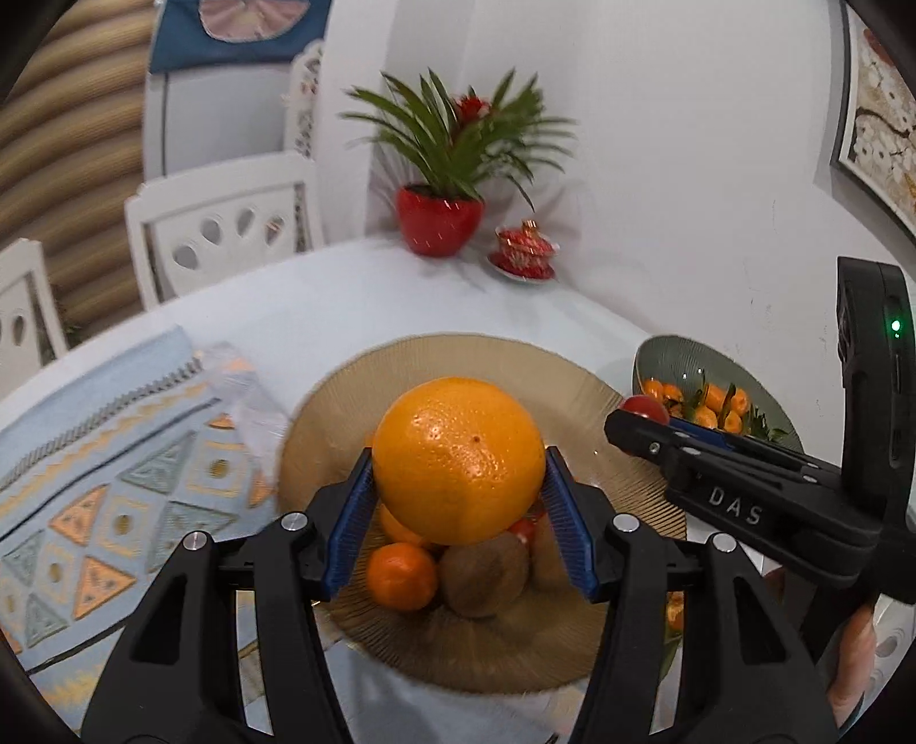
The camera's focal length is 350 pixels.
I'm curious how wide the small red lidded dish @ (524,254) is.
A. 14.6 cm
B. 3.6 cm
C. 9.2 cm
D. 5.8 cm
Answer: C
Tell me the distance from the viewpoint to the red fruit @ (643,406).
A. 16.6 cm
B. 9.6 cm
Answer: A
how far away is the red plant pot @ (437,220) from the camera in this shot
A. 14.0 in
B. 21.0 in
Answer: B
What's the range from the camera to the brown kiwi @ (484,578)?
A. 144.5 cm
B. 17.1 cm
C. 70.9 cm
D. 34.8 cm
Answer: B
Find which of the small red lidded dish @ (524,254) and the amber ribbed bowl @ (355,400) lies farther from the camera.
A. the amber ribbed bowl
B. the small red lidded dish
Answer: B
